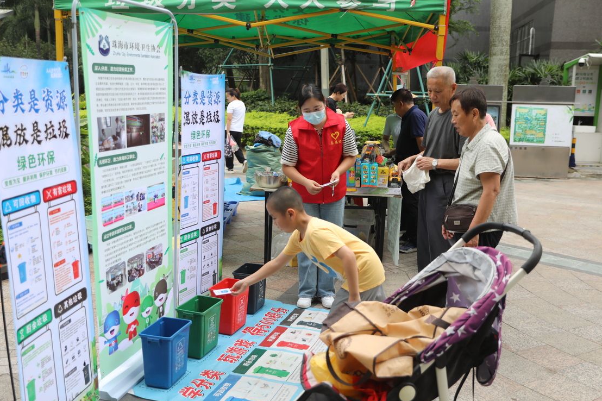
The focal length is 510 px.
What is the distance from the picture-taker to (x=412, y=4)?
4.47 meters

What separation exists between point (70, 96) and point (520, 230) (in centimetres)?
218

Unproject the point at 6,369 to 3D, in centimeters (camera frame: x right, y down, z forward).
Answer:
(-186, 107, 319)

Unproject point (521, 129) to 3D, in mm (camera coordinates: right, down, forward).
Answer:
(4771, -1536, 10970)

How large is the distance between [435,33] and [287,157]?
1945 mm

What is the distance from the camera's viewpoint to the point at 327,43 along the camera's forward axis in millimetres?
7044

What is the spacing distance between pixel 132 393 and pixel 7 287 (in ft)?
7.80

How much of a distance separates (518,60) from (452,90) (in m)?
19.2

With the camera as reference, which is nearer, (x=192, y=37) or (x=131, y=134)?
(x=131, y=134)

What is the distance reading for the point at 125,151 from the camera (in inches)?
109

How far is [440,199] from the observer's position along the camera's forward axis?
408cm

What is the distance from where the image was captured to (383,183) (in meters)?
5.23

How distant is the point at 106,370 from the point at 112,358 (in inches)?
2.8

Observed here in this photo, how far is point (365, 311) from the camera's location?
2218 mm

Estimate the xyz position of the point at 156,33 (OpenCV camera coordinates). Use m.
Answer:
(-0.85, -0.99, 2.97)

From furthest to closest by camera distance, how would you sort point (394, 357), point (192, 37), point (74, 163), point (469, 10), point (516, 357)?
point (469, 10), point (192, 37), point (516, 357), point (74, 163), point (394, 357)

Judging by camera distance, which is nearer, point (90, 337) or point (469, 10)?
point (90, 337)

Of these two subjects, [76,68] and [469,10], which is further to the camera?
[469,10]

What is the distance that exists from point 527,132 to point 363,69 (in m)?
10.5

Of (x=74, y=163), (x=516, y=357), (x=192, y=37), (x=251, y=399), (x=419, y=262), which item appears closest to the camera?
(x=74, y=163)

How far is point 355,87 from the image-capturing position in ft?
66.0

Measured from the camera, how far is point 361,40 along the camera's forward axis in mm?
7058

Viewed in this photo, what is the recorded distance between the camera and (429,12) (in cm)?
455
